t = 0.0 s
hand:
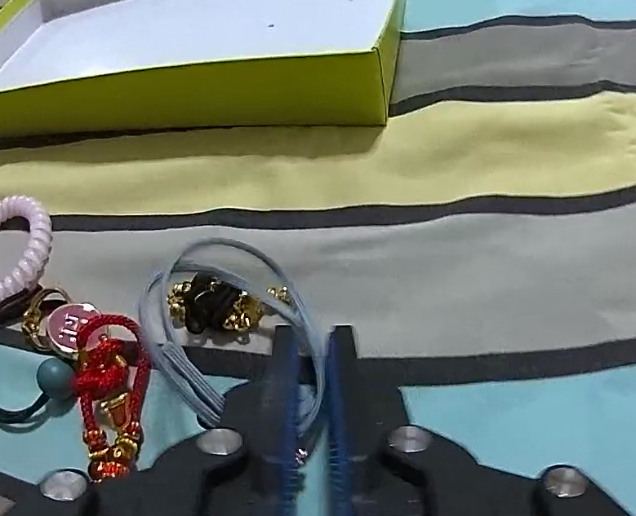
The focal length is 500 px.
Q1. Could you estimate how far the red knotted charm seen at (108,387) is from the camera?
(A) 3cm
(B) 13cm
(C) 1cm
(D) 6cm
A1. B

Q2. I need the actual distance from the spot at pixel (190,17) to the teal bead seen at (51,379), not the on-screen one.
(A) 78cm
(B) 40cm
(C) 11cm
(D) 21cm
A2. D

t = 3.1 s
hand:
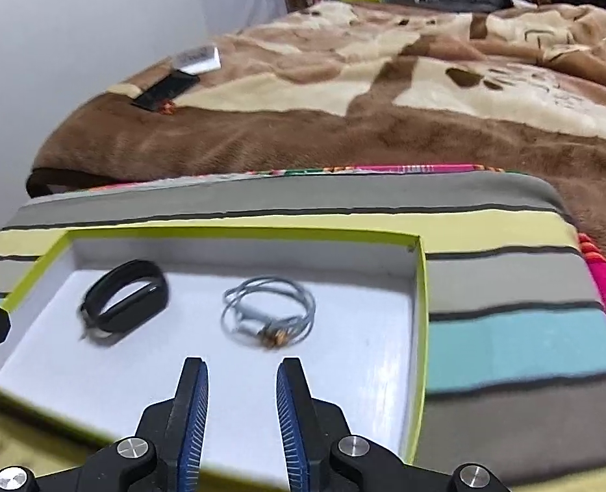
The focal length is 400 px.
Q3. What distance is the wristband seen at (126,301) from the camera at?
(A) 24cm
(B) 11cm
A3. A

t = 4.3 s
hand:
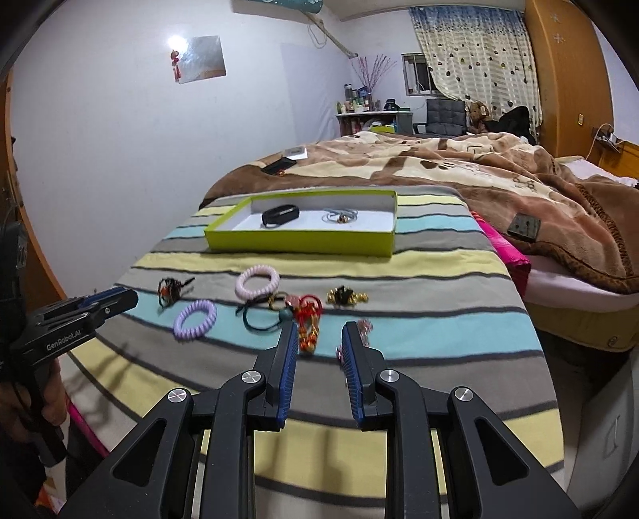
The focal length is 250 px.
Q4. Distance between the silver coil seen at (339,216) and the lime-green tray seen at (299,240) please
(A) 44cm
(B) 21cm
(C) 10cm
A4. C

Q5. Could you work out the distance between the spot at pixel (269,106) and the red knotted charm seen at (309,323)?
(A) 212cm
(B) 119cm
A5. A

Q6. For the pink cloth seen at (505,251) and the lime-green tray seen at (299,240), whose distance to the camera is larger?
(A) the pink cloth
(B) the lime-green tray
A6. A

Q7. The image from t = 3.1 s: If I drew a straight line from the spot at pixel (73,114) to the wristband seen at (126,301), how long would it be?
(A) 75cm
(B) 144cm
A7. A

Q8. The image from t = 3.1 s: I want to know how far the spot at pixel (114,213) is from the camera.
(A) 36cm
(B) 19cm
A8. A

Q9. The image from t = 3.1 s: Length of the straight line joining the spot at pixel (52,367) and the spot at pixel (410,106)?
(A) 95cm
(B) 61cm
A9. B

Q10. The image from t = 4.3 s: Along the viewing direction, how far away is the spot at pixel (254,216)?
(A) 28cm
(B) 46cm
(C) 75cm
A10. B

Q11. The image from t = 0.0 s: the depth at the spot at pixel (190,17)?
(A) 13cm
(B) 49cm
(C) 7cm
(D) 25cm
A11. D

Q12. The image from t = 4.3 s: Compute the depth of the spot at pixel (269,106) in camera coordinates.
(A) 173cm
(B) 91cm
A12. A

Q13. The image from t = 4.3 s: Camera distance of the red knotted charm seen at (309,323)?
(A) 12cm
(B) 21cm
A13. B

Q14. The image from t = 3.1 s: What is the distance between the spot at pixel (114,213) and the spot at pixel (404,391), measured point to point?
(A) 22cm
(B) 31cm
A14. B

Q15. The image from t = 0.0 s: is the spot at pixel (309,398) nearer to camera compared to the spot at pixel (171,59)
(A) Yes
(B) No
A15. A

